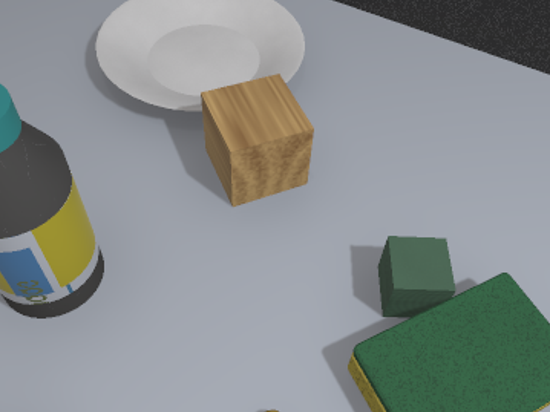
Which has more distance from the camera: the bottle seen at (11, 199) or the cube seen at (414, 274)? The cube.
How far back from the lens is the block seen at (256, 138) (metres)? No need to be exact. 0.30 metres.
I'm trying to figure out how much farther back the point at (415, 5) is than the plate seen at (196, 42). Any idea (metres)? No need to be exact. 1.56 metres.
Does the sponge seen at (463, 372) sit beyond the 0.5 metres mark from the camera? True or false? False.
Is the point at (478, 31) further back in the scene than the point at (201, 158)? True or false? True.
